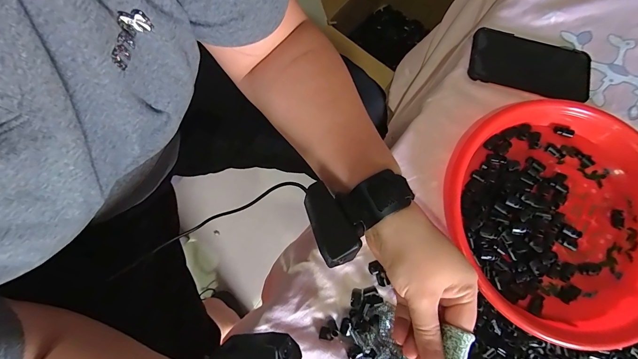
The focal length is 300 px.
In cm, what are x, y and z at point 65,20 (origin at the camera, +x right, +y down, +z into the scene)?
(-14.0, -8.8, 16.4)

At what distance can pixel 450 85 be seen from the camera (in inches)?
14.67

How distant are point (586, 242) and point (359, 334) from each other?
27.2 centimetres

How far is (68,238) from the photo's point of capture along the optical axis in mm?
243

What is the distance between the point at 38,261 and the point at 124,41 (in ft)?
0.603

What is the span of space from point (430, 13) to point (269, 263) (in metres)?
0.818

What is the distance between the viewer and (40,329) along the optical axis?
257 millimetres

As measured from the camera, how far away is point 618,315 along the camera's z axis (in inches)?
12.29

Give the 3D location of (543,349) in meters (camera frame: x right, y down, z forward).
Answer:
(0.229, 0.174, 0.303)

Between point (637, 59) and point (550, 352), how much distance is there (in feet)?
1.261

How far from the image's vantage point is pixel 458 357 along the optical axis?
0.226m

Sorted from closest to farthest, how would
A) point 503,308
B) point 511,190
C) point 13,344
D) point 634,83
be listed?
point 13,344 < point 503,308 < point 511,190 < point 634,83

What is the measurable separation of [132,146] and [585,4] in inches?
22.48

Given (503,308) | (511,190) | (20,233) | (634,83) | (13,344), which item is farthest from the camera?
(634,83)

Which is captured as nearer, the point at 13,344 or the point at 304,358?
the point at 13,344

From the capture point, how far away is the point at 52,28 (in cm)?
16.7

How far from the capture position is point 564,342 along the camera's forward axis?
0.945 feet

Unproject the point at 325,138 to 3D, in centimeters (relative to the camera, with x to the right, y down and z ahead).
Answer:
(0.6, -3.5, 26.0)

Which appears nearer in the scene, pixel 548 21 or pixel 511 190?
pixel 511 190

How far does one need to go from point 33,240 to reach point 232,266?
1.914 ft

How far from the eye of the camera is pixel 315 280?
31.7cm

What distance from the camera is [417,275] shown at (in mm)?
225
